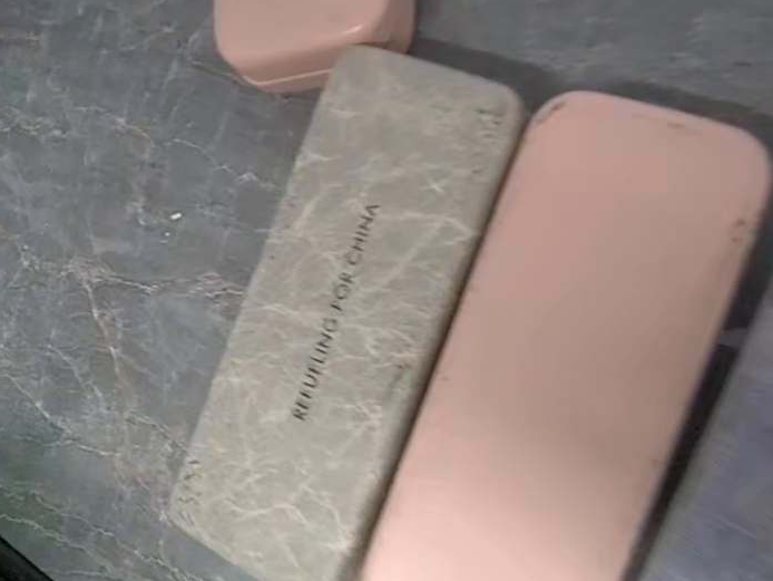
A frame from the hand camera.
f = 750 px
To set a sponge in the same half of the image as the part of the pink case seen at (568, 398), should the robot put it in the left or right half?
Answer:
right
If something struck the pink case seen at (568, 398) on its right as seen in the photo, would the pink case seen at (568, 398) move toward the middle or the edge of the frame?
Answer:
the middle
